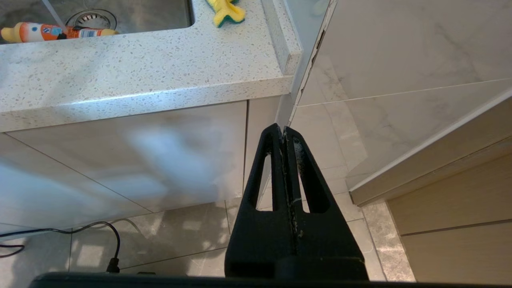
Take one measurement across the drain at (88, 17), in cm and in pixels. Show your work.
True span ≈ 11.5 cm
Edge pixels: (70, 17), (116, 19)
Span in pixels = √((116 − 70)² + (19 − 17)²) = 46 px
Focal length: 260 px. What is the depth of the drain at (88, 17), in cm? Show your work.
Depth = focal length × true span ÷ span in pixels = 260 × 11.5 ÷ 46 = 65.0 cm
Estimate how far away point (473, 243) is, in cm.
79.0
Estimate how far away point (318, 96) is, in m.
0.360
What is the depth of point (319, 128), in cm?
46.9
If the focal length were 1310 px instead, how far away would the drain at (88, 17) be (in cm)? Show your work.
Depth = focal length × true span ÷ span in pixels = 1310 × 11.5 ÷ 46 = 327.5 cm
